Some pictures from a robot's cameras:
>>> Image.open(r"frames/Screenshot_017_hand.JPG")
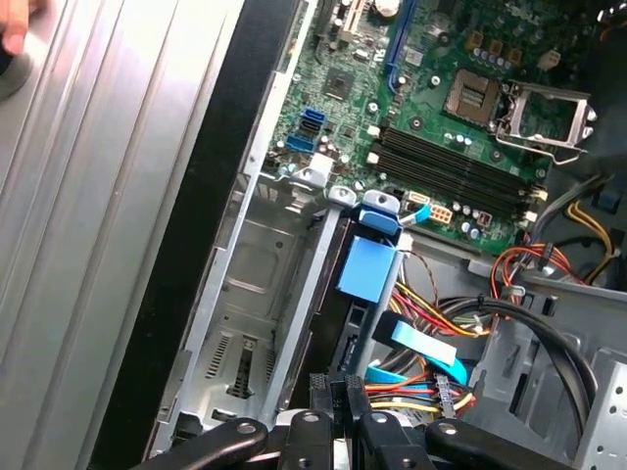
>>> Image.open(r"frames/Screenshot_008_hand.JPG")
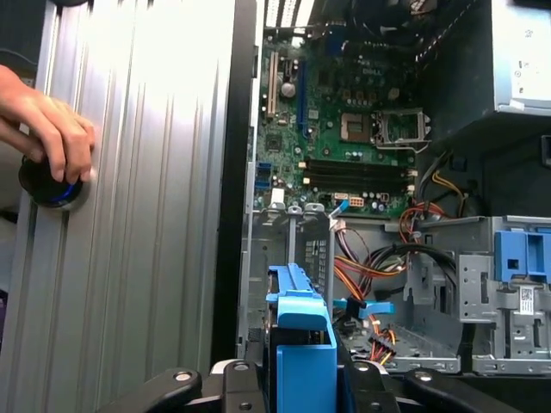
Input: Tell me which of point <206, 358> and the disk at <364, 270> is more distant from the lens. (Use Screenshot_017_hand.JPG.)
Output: Point <206, 358>.
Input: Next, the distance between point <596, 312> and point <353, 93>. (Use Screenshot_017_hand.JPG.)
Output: About 9 inches.
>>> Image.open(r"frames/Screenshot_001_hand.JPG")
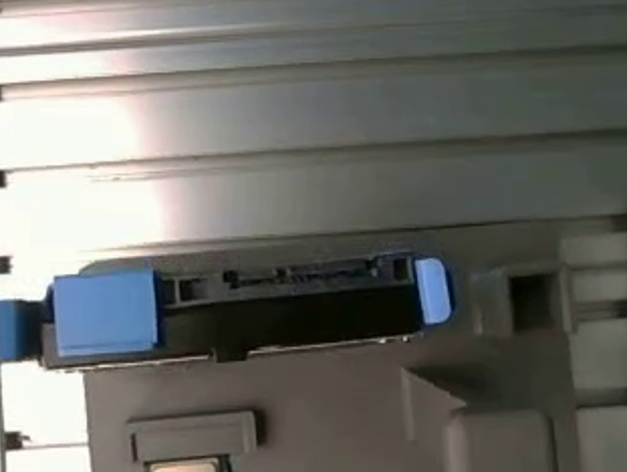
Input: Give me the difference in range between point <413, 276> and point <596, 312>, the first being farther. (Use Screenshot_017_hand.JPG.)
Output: About 4 inches.
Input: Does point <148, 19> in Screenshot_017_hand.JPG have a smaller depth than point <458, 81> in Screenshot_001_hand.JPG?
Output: Yes.
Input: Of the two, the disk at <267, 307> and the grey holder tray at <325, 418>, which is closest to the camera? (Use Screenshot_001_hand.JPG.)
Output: The disk.
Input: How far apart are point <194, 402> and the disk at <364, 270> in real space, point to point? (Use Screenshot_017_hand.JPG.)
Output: About 4 inches.
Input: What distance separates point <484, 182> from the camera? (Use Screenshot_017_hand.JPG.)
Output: About 13 inches.
